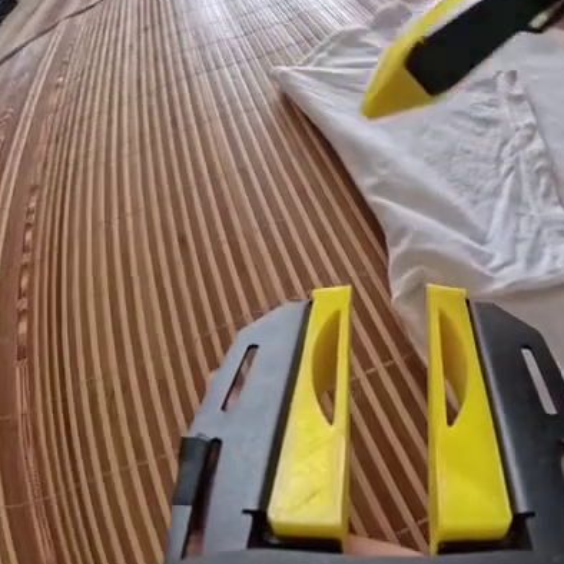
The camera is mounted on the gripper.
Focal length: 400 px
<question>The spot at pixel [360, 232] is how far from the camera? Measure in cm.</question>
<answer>~31.1 centimeters.</answer>
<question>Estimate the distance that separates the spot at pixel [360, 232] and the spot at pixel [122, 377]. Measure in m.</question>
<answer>~0.211 meters.</answer>
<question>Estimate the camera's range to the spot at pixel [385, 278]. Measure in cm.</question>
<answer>~28.6 centimeters.</answer>
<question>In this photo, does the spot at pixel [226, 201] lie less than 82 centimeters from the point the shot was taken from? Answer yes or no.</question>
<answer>Yes.</answer>
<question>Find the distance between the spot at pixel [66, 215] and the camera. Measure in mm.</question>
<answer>~397 millimeters.</answer>
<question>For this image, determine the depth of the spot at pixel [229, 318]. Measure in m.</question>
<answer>~0.295 meters.</answer>
